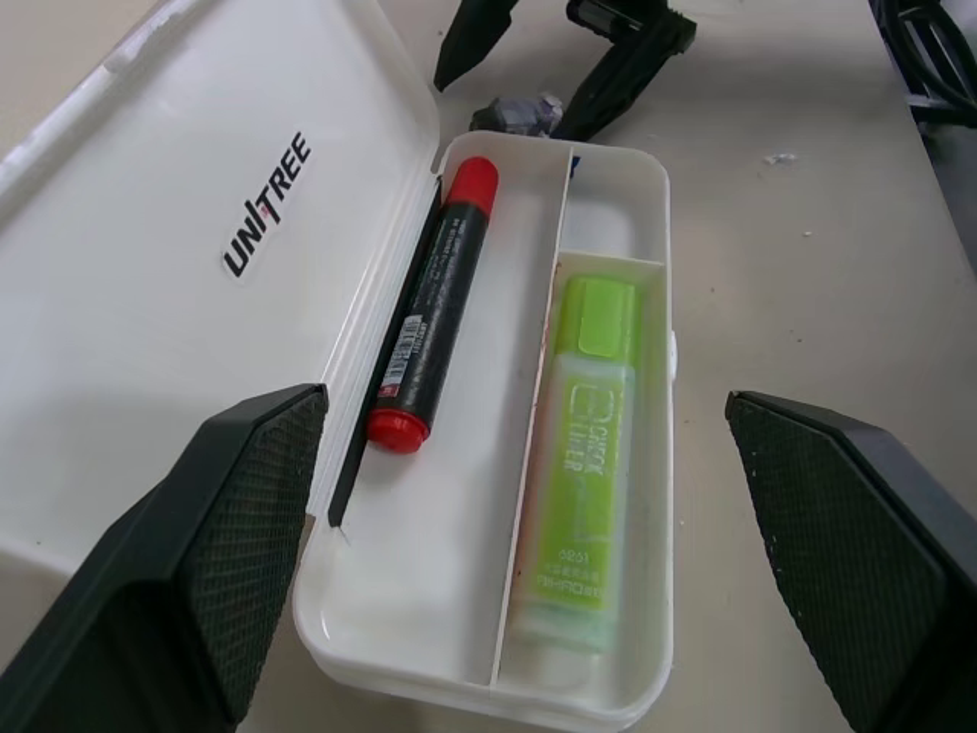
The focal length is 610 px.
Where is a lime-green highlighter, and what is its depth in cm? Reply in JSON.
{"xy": [571, 542], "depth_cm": 14.6}
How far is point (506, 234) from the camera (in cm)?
22.2
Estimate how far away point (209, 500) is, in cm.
6.4
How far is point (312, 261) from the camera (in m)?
0.173
